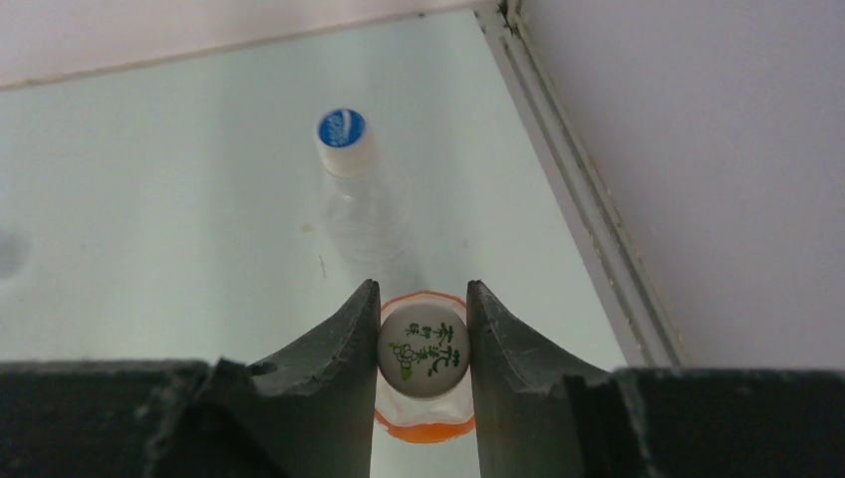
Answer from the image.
Using depth, how far is the white cap at [347, 149] from the bottle at [365, 211]?
[A] 2 inches [B] 1 inch
[A] 2 inches

What's the minimum gripper opening that fits around the white cap at [347, 149], in inches? No need to be exact.
1 inch

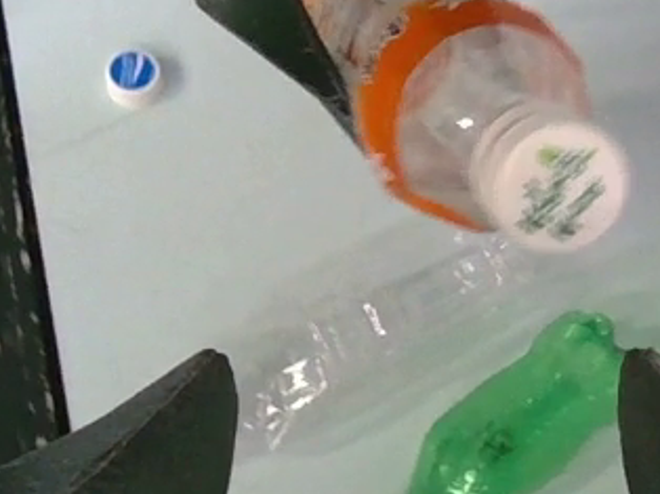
Using depth, how far is the white cap at [547, 165] from the green bottle at [509, 434]?
[A] 11 inches [B] 6 inches [C] 19 inches
[A] 11 inches

